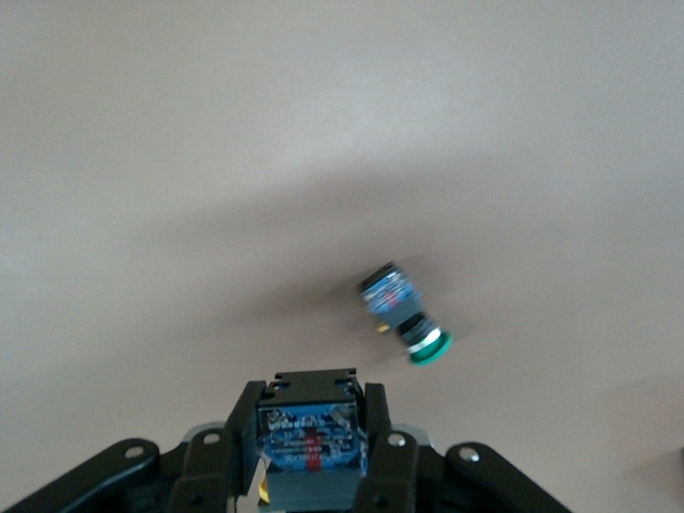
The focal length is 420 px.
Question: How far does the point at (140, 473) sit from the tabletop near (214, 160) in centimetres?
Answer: 25.7

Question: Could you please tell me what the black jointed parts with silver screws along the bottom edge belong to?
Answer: A robotic gripper

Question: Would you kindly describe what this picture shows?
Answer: A small button-like part with a green cap and a blue patterned side lies on a plain pale grey surface, with a black gripper at the bottom edge.

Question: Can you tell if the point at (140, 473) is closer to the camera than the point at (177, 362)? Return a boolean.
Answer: true

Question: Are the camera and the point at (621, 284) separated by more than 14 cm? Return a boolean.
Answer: true

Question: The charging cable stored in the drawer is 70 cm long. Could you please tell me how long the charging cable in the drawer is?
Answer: The charging cable is 70 cm long.

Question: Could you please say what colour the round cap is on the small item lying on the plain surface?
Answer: The round cap is green.

